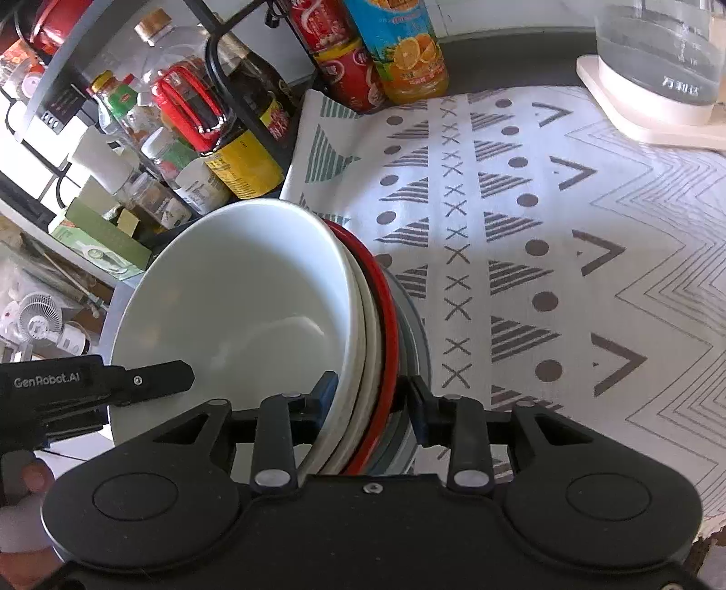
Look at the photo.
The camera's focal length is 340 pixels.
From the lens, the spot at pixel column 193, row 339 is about 0.17 m away.
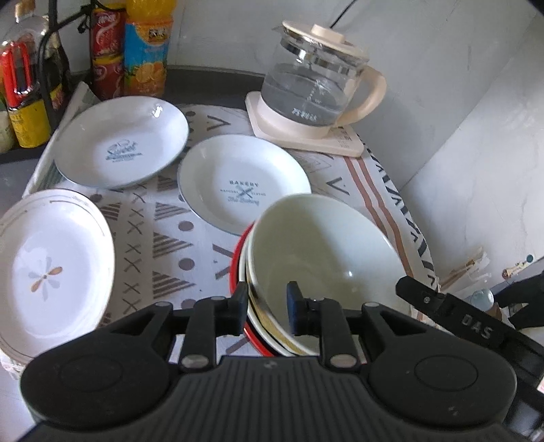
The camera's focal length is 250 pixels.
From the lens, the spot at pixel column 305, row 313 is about 0.10 m away.
